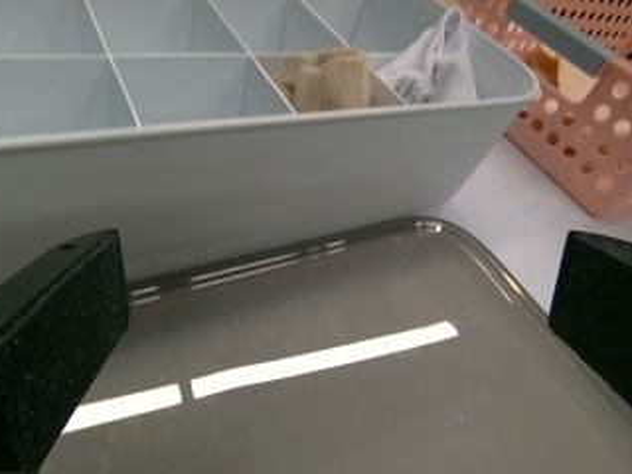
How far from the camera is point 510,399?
0.568 feet

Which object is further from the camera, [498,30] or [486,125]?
[498,30]

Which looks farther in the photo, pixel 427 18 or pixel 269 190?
pixel 427 18

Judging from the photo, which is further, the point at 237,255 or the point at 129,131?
the point at 237,255

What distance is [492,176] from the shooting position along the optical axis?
290 millimetres

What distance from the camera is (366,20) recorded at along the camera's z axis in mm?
299

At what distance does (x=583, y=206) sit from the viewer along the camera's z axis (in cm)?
29.2

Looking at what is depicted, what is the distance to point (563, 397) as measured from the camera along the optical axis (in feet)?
0.595

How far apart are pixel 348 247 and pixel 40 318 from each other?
6.03 inches

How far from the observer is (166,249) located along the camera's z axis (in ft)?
0.508

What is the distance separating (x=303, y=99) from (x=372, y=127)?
0.041 metres

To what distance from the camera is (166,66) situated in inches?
7.01

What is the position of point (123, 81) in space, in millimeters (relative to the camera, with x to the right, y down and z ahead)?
(-81, -65, 174)

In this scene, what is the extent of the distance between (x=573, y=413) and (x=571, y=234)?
0.421 feet

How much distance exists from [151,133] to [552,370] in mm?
185

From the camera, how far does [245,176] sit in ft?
0.469

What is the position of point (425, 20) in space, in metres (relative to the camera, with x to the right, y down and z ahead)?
(0.065, -0.129, 0.258)
